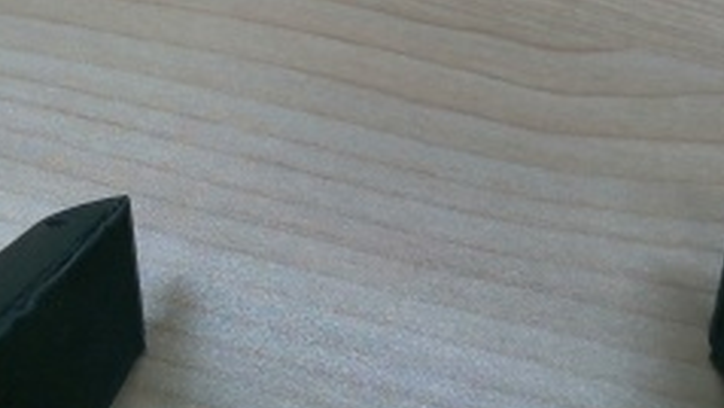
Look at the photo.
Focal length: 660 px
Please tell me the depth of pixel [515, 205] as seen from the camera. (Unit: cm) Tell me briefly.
Pixel [515, 205] lies at roughly 11.2 centimetres from the camera.
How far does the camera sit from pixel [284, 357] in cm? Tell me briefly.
The camera's distance to pixel [284, 357] comes out to 10.2 centimetres.
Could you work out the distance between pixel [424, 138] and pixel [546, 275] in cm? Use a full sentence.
A straight line from pixel [424, 138] to pixel [546, 275] would be 3.2 centimetres long.
